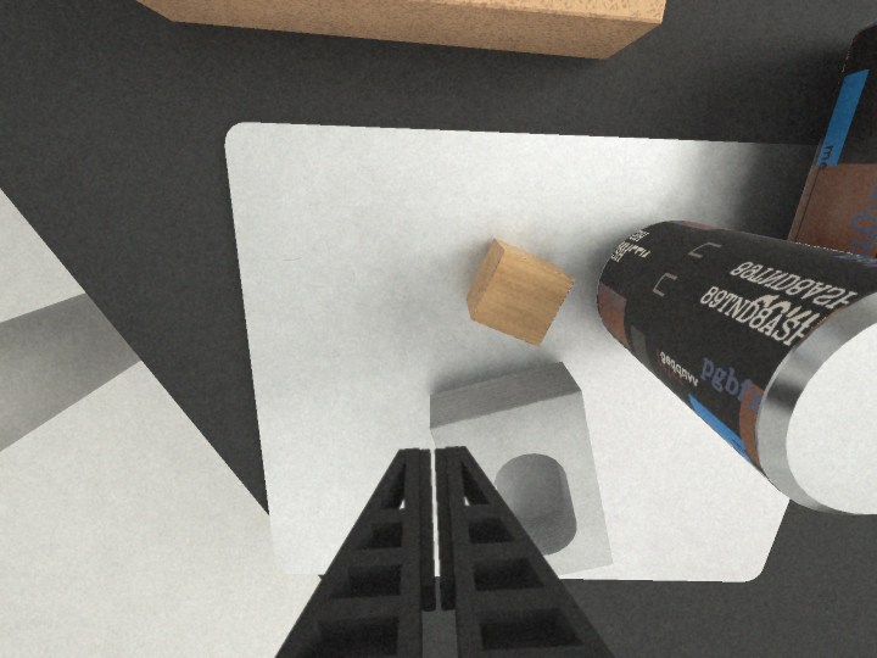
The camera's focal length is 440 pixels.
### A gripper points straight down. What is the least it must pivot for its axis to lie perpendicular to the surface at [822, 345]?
45°

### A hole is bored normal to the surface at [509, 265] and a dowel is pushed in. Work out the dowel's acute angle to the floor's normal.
0°

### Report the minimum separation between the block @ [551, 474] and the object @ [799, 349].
1.1 inches

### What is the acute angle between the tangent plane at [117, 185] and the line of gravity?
90°

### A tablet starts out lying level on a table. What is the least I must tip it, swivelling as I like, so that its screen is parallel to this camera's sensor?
20°

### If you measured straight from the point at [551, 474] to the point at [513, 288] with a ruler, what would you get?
4.9 inches

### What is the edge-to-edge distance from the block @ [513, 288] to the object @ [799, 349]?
0.9 inches

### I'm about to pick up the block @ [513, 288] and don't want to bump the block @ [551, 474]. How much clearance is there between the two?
1.1 inches

